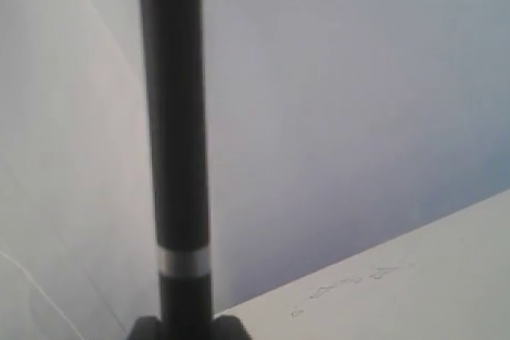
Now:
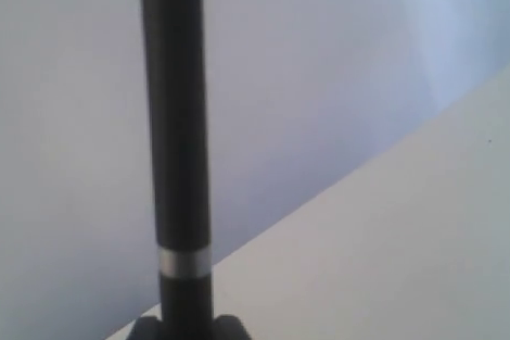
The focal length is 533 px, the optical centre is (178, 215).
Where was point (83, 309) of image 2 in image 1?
[305, 241]
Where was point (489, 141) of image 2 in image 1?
out of view
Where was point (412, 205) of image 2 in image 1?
out of view
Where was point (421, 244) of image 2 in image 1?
out of view
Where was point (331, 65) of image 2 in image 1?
out of view
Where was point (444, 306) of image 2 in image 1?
out of view
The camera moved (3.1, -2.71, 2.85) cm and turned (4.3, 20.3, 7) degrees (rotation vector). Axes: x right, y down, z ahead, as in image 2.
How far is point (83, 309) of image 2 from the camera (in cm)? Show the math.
Same point in image 1: (305, 241)
Lens distortion: small
Without the rotation = (305, 241) rotated by (-4.3, -20.3, -7) degrees = (119, 277)
Parallax in x = 119 - 83 = 36 px
Pixels from centre = 119 - 178 = -59 px
Depth = (focal length * move right - pixels from centre * move ahead) / parallax = (533 * 3.1 - (-59) * 2.85) / 36 = (1652.3 - (-168.15)) / 36 = 1820.45 / 36 = 50.6 cm
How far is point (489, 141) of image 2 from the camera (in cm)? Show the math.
Same point in image 1: out of view, so can't triangulate
Depth by eye ≈ 43.7 cm
